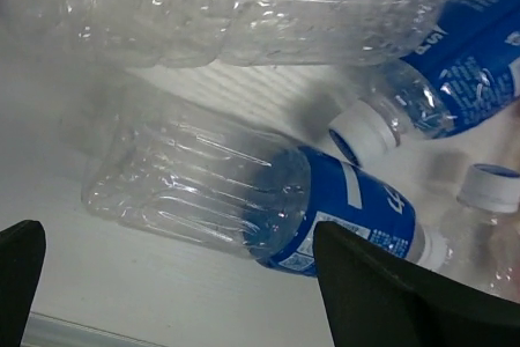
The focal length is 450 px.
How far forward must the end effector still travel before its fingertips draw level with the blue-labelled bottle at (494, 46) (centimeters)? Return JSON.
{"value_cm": 9.2}
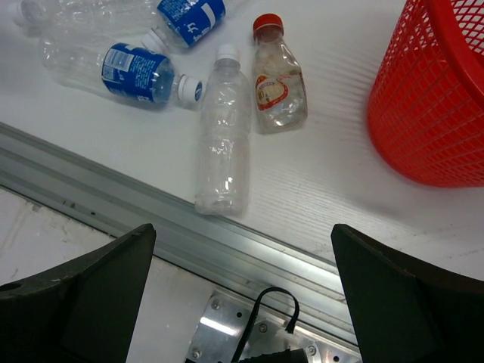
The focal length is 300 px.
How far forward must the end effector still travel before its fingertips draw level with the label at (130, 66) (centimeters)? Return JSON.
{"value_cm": 25.6}
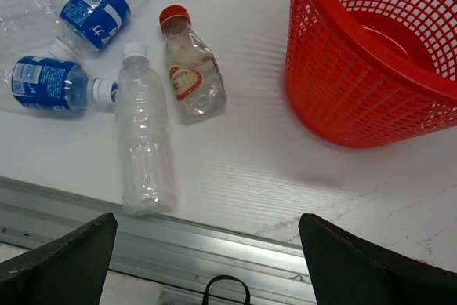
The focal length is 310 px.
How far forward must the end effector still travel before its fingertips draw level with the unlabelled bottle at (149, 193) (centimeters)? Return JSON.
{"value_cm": 13.2}
